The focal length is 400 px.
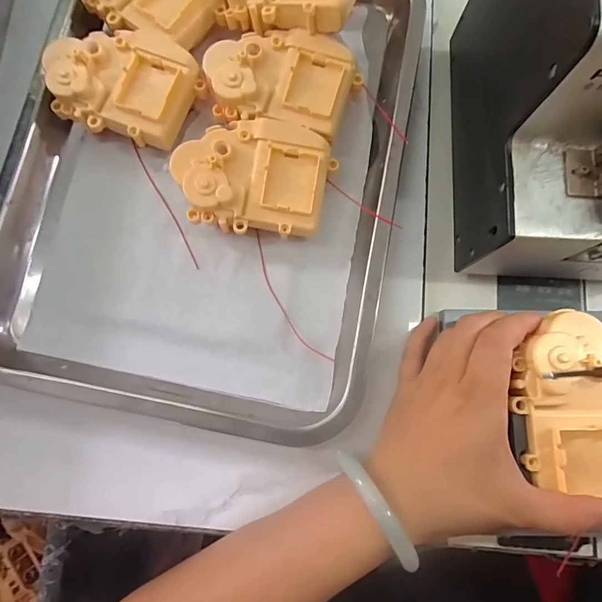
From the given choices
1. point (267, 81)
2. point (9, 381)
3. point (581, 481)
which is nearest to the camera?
point (581, 481)

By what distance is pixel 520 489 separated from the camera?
194mm

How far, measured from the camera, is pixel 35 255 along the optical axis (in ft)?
0.906

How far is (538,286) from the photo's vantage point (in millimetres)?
278

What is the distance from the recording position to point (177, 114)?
27.0 centimetres

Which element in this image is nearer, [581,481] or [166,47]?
[581,481]

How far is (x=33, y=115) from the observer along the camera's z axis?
277 millimetres

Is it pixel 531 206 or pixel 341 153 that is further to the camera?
pixel 341 153

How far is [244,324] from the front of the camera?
0.878ft

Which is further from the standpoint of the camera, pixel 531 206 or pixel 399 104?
pixel 399 104

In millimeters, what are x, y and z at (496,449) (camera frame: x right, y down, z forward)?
(96, 73, 197)

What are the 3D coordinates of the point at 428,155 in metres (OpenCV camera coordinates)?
(0.093, -0.106, 0.293)

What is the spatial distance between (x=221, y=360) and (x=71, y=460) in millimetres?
120

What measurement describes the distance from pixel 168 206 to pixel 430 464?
0.232 meters

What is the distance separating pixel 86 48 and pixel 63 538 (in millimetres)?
373

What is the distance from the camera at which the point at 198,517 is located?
0.818 feet

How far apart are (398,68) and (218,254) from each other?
0.185 m

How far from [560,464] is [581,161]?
0.154 metres

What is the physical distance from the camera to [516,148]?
209mm

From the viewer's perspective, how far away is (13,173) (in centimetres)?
26.6

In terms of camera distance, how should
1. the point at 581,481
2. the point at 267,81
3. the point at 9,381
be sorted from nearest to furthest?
the point at 581,481, the point at 9,381, the point at 267,81

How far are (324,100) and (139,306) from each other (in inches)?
7.25

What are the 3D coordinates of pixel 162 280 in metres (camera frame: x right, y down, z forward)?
(-0.095, -0.014, 0.275)
